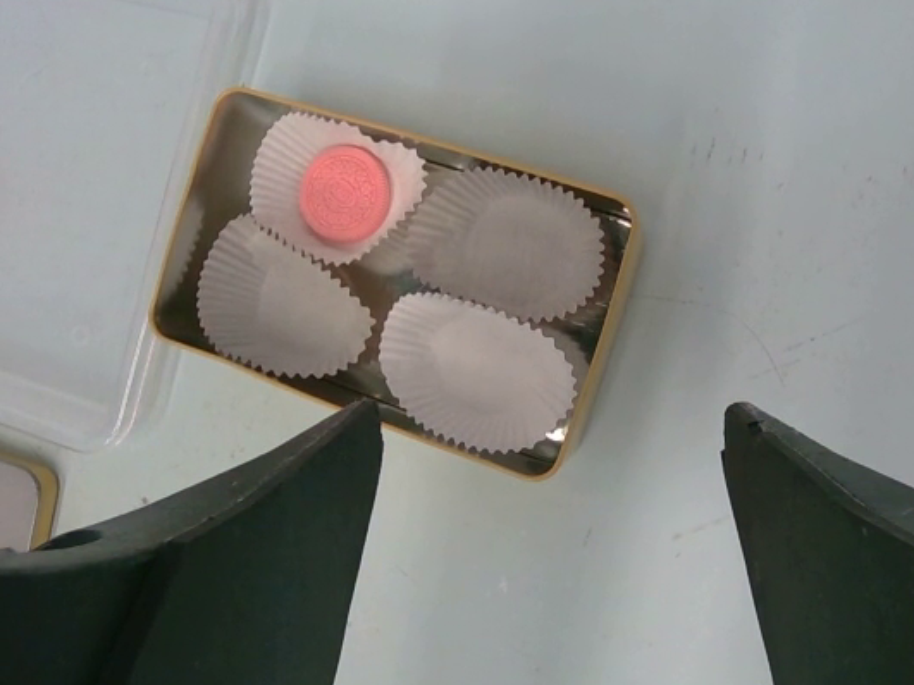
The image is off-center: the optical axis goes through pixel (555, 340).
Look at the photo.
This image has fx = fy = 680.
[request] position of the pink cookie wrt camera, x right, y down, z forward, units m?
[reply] (-0.094, -0.070, 0.303)
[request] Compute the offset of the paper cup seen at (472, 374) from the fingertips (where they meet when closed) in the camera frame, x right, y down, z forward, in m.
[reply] (-0.034, -0.002, 0.138)
